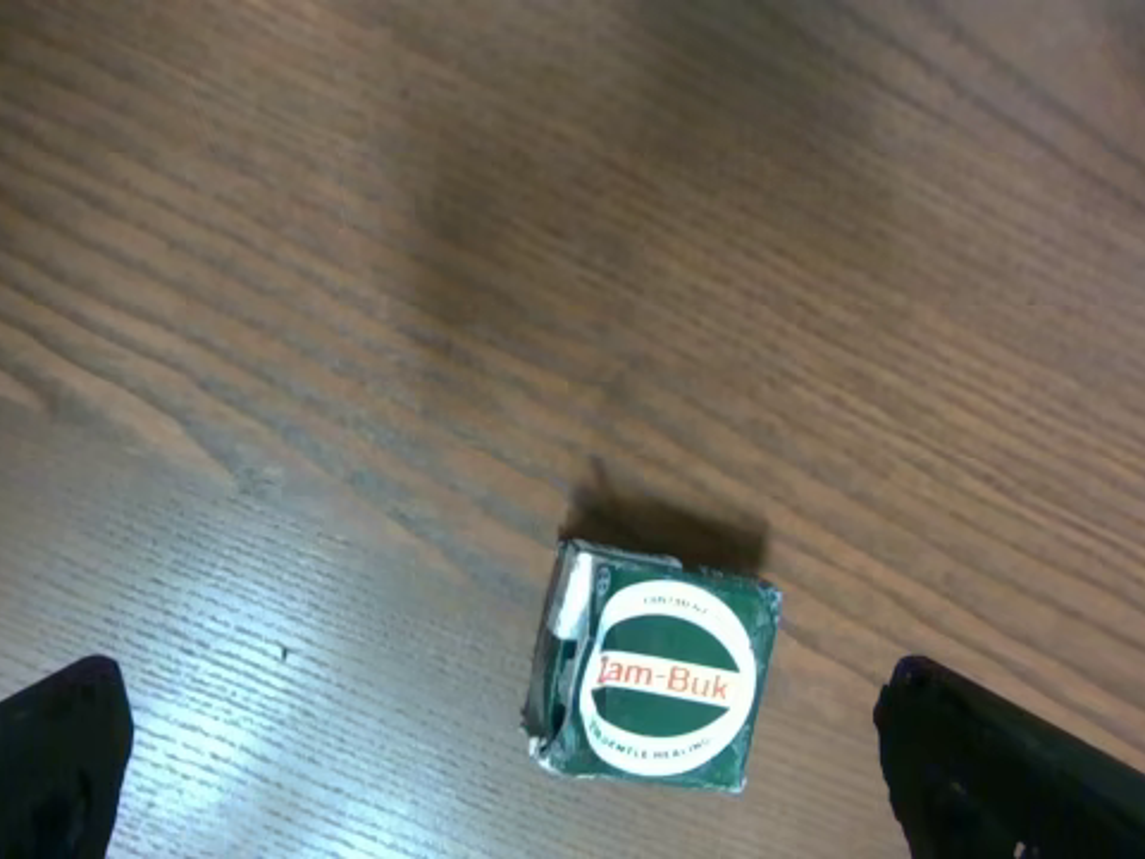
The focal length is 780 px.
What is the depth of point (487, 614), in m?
0.241
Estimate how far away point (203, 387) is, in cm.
23.1
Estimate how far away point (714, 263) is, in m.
0.241
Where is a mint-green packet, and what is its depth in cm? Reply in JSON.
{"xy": [659, 633], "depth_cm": 21.7}
